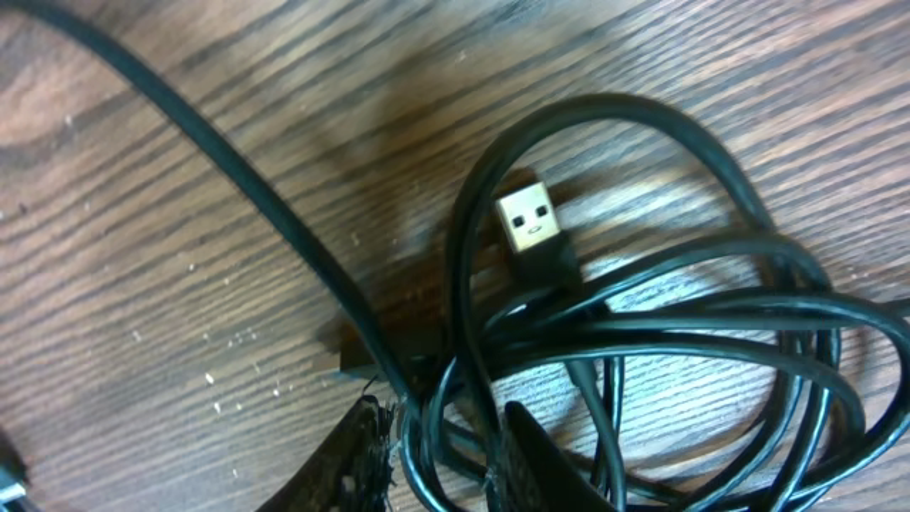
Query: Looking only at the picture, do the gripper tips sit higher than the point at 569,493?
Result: Yes.
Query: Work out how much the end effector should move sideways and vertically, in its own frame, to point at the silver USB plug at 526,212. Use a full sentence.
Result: The sideways and vertical offset from the gripper's axis to the silver USB plug at 526,212 is 17 millimeters to the right and 37 millimeters up.
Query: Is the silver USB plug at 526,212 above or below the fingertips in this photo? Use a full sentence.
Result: In the photo, the silver USB plug at 526,212 is above the fingertips.
